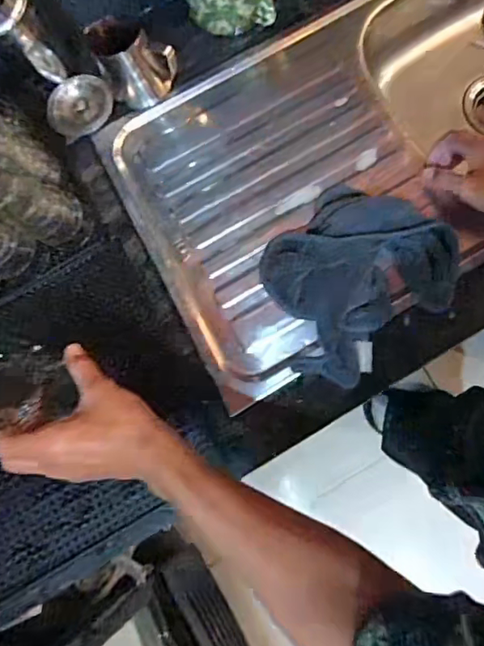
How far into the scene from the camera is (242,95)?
0.66m

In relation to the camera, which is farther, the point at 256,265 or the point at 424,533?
the point at 424,533

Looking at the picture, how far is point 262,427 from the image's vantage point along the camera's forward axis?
0.60 metres

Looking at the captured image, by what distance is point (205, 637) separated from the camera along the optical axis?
3.923ft

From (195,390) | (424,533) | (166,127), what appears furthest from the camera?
(424,533)

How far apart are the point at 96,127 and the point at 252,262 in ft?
0.91

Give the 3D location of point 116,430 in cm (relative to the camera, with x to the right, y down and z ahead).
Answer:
(-10.1, 8.5, 48.7)

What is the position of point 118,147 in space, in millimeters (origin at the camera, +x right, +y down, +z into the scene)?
(-155, -229, 681)

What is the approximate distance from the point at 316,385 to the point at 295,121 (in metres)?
0.33

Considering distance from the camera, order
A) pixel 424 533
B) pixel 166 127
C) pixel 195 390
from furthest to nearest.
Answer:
pixel 424 533 > pixel 166 127 > pixel 195 390

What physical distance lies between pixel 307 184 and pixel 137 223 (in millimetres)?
212

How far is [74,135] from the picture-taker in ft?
2.27

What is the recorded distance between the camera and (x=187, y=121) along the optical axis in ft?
2.20

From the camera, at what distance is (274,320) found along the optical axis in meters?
0.62

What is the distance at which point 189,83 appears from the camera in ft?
2.20

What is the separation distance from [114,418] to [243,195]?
0.987 ft

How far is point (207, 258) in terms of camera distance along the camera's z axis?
631 mm

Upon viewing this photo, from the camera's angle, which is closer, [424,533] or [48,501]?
[48,501]

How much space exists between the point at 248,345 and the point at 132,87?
0.36 m

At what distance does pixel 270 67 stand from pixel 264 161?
0.13m

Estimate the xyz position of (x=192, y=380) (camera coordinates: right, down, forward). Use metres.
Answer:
(-0.051, 0.057, 0.615)

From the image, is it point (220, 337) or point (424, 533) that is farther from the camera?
point (424, 533)

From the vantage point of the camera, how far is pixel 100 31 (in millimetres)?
633
